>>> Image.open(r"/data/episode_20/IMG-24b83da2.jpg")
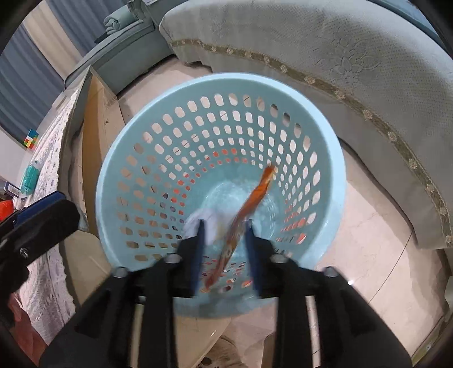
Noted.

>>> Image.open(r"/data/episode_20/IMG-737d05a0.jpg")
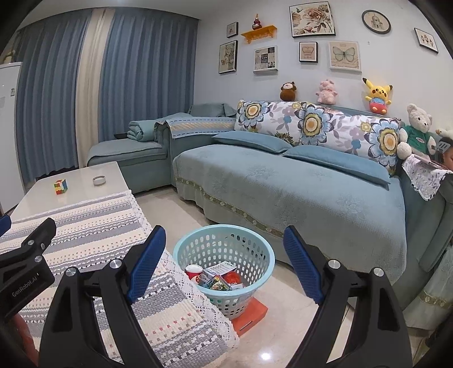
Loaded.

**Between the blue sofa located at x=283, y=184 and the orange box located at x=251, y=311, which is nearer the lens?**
The orange box.

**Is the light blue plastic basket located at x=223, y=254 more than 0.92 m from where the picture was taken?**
No.

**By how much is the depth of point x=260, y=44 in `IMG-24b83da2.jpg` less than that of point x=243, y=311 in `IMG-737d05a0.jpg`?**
0.086 m.

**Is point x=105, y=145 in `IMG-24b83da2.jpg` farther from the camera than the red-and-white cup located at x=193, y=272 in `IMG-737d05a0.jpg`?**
No.

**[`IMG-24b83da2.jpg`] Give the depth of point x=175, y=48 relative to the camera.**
0.779 m.

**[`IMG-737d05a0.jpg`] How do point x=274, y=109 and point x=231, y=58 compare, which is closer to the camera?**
Point x=274, y=109.

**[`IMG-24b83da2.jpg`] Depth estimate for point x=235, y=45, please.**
0.449 m.

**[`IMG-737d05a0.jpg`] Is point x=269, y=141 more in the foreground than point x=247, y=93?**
Yes.

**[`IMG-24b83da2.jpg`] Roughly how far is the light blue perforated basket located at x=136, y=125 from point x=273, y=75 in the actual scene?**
0.428 m.

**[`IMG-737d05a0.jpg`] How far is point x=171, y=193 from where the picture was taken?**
1.528 m.

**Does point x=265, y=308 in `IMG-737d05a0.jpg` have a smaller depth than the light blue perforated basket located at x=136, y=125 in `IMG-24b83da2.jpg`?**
No.

